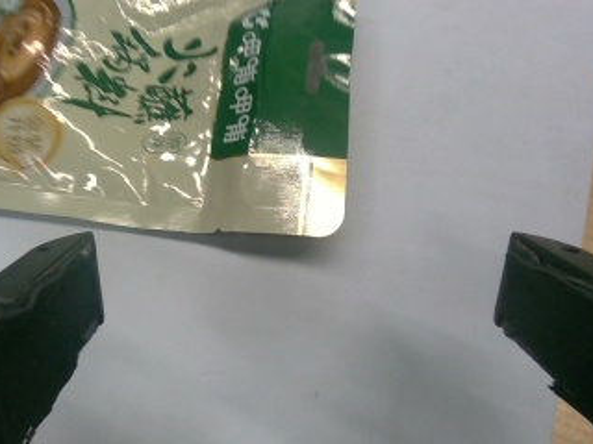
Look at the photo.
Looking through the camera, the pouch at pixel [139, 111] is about 6.1in away.
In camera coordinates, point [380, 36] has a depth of 7.3in.
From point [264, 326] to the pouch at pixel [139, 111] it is 3.8in.
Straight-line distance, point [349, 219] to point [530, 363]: 2.9in.
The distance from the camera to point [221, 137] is 5.7in.
